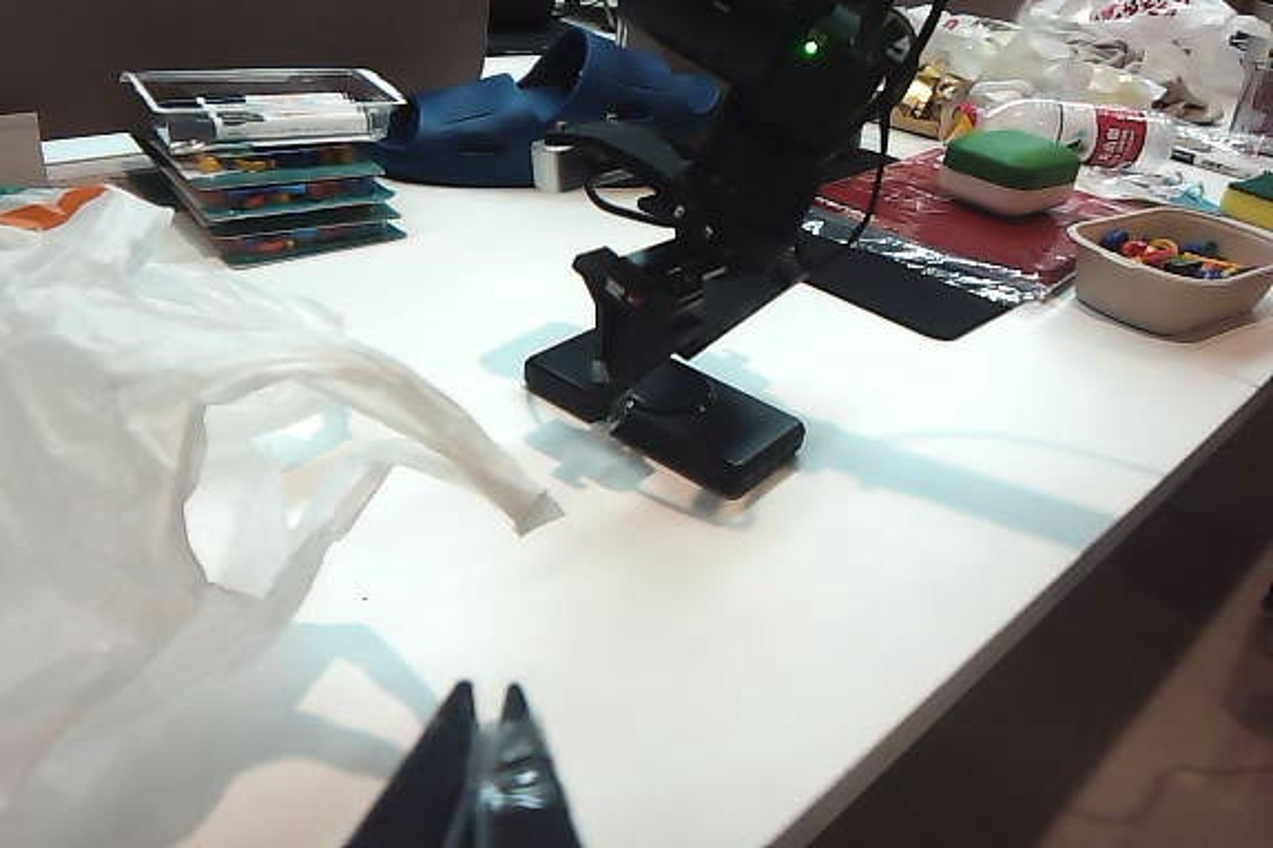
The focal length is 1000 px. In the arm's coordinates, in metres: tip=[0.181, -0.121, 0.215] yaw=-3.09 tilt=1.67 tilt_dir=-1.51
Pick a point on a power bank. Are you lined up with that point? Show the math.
Power bank: pixel (674, 412)
Going straight down, the gripper lands: below the image
Gap right in the image: about 0.058 m
Gap up in the image: about 0.372 m
Image right, in the arm's axes = (cos(yaw), sin(yaw)) = (cos(-3.09), sin(-3.09)) = (-0.999, -0.052)
Image up, in the arm's axes = (-sin(yaw), cos(yaw)) = (0.052, -0.999)
Move = gap right * image right + gap up * image up = 0.058 * (-0.999, -0.052) + 0.372 * (0.052, -0.999) = (-0.039, -0.375) m
Goal = tip + move = (0.181, -0.121) + (-0.039, -0.375) = (0.142, -0.496) m
Length of the move = sqrt((-0.039)^2 + (-0.375)^2) = 0.377 m
Lined up (within 0.02 m)? 0.377 >= 0.02, so no
